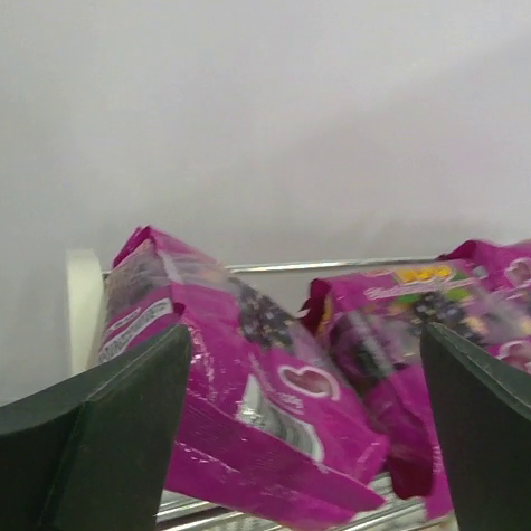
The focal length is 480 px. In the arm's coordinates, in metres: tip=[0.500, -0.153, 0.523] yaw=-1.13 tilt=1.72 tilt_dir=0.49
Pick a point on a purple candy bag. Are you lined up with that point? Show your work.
Purple candy bag: pixel (278, 457)
Spot straight below the gripper: (259, 424)
Gap right in the picture: about 0.012 m
Gap up in the picture: about -0.006 m
Picture right, in the arm's axes = (cos(yaw), sin(yaw)) = (cos(-1.13), sin(-1.13)) = (0.427, -0.904)
Picture up, in the arm's axes = (-sin(yaw), cos(yaw)) = (0.904, 0.427)
Move = gap right * picture right + gap up * picture up = 0.012 * (0.427, -0.904) + (-0.006) * (0.904, 0.427) = (0.000, -0.013) m
Target = tip + move = (0.500, -0.153) + (0.000, -0.013) = (0.500, -0.166) m
Distance to move = sqrt(0.000^2 + (-0.013)^2) = 0.013 m
Lined up (within 0.02 m)? 0.013 < 0.02, so yes
